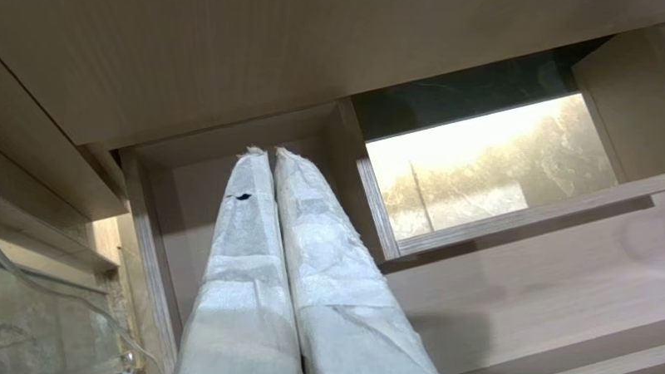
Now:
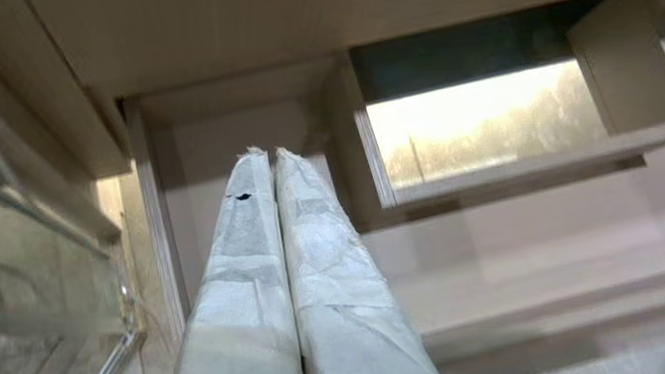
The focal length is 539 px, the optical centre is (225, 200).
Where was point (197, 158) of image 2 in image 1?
[195, 198]
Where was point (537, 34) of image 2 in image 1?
[542, 67]
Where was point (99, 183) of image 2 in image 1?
[95, 223]
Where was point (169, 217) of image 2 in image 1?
[167, 261]
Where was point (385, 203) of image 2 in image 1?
[388, 254]
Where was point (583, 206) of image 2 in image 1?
[590, 248]
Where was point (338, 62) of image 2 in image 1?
[339, 106]
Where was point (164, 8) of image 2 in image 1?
[157, 76]
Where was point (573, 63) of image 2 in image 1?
[577, 95]
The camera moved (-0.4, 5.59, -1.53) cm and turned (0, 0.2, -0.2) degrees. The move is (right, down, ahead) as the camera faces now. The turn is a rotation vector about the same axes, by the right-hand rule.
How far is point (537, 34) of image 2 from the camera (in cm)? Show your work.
Same point in image 1: (542, 67)
Lens distortion: small
Without the rotation = (542, 67) rotated by (0, -0.2, 0.2) degrees = (540, 68)
Disparity in y = 68 - 34 = 34 px
Pixels from centre = 68 - 200 = -132 px
Depth = (focal length * move down - pixels from centre * move ahead) / disparity = (539 * 5.59 - (-132) * (-1.53)) / 34 = (3013.01 - 201.96) / 34 = 2811.05 / 34 = 82.7 cm
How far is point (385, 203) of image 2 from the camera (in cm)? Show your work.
Same point in image 1: (388, 254)
Lens distortion: small
Without the rotation = (388, 254) rotated by (0, -0.2, 0.2) degrees = (386, 255)
Disparity in y = 255 - 203 = 52 px
Pixels from centre = 255 - 200 = 55 px
Depth = (focal length * move down - pixels from centre * move ahead) / disparity = (539 * 5.59 - 55 * (-1.53)) / 52 = (3013.01 - (-84.15)) / 52 = 3097.16 / 52 = 59.6 cm
